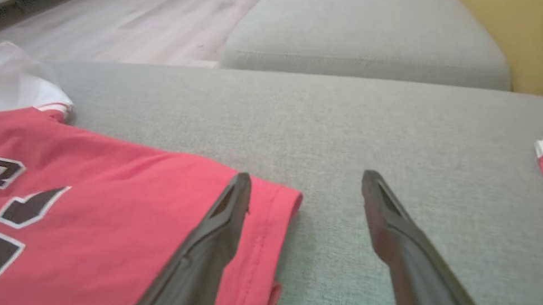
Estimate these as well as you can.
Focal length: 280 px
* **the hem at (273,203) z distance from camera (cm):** 16.2
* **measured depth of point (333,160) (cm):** 21.8
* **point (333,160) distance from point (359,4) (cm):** 49.6
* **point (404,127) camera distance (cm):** 24.7
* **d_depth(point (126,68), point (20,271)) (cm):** 24.0
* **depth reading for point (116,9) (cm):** 188.5
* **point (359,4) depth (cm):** 57.0
